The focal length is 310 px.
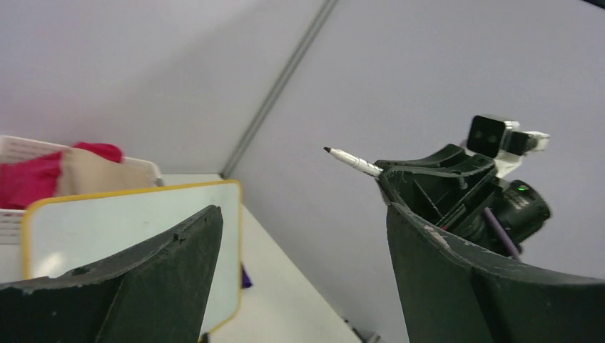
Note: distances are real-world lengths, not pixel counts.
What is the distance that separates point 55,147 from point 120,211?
384 mm

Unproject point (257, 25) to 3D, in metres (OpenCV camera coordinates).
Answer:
(-0.134, -0.393, 0.823)

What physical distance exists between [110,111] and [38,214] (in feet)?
1.475

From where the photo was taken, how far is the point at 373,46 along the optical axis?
87.4 centimetres

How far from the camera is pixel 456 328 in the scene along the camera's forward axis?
0.080 metres

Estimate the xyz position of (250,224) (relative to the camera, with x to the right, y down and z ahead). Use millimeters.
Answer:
(-175, 162, 955)

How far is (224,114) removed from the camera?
0.954 meters

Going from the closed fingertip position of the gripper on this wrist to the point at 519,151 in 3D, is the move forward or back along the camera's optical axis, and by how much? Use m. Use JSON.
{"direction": "forward", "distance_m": 0.163}

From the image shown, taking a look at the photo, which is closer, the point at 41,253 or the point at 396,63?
the point at 41,253

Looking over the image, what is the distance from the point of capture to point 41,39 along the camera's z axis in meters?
0.526

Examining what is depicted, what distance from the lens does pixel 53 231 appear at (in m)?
0.331

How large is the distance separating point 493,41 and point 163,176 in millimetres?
949

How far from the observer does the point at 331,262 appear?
94.5 centimetres

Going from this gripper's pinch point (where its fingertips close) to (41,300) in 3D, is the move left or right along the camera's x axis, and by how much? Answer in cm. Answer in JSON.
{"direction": "left", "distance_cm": 4.0}

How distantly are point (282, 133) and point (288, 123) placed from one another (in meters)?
0.041

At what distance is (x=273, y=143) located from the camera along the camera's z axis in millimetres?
1050

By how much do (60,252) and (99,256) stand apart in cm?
4.5

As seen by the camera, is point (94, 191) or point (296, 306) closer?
point (94, 191)

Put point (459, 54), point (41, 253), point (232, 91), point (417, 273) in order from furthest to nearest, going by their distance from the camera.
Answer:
point (232, 91), point (459, 54), point (41, 253), point (417, 273)

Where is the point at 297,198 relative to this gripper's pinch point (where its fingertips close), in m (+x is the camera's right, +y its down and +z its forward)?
(-0.031, 0.066, 0.857)

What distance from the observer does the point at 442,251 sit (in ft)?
0.289

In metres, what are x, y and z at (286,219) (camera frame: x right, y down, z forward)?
(-0.069, 0.157, 1.025)

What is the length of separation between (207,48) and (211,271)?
752 mm

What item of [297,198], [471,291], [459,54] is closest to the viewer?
[471,291]

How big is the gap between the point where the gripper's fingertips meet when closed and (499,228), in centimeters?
27.6

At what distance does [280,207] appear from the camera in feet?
3.405

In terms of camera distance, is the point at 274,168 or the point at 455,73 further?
the point at 274,168
